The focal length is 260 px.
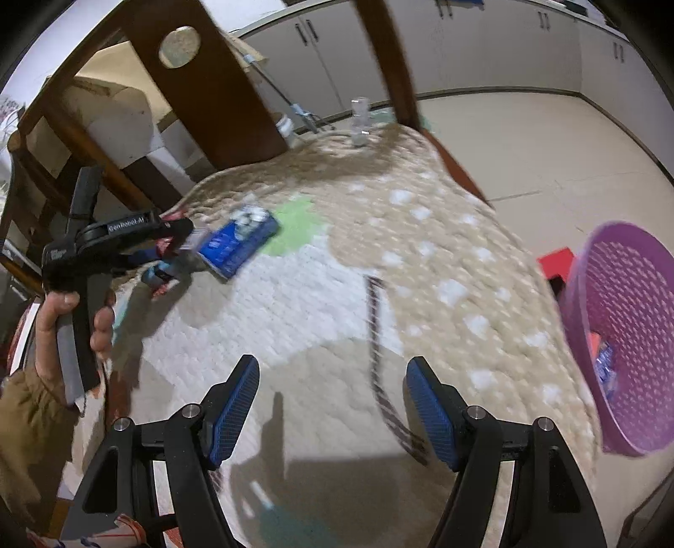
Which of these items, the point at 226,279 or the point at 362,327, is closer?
the point at 362,327

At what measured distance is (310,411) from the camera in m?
0.14

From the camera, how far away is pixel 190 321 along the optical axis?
0.22m

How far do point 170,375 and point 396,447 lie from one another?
201mm

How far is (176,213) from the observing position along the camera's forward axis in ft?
0.86

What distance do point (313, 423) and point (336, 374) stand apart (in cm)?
3.2

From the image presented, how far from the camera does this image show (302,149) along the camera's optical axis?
263mm

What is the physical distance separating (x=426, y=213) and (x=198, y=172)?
126.1 centimetres

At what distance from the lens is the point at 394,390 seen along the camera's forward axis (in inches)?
5.13

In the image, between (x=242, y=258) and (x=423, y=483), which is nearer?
(x=423, y=483)

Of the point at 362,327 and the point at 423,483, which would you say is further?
the point at 362,327

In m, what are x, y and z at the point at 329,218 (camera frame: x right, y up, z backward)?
(-0.002, 0.062, -0.217)

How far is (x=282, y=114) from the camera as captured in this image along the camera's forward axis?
71.7 centimetres

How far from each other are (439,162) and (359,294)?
13.9 centimetres

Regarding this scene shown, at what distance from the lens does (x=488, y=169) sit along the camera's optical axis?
0.73 metres

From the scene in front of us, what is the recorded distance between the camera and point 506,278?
129mm

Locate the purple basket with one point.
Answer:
(623,337)

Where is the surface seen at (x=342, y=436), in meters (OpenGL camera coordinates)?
(0.006, -0.080, -0.127)
